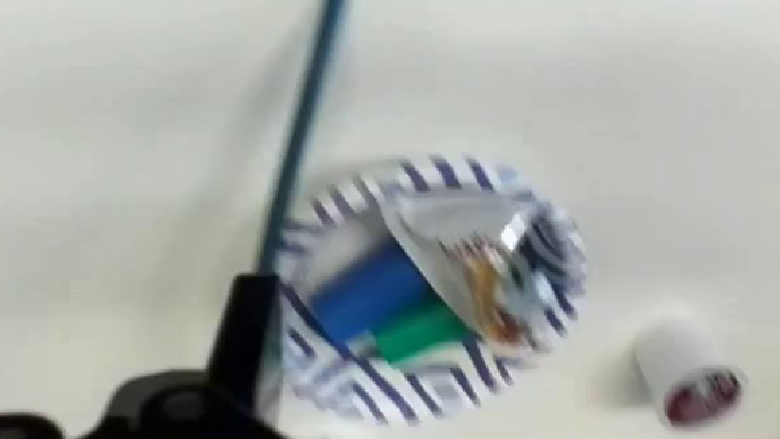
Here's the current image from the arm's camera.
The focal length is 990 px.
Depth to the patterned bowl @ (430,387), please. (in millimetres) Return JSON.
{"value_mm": 480}
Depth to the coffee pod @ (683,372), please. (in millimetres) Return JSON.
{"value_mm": 488}
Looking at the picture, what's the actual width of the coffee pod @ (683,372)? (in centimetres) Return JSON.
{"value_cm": 3.9}
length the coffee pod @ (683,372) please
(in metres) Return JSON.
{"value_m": 0.058}
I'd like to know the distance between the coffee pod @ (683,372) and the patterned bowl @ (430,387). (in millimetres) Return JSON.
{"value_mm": 126}
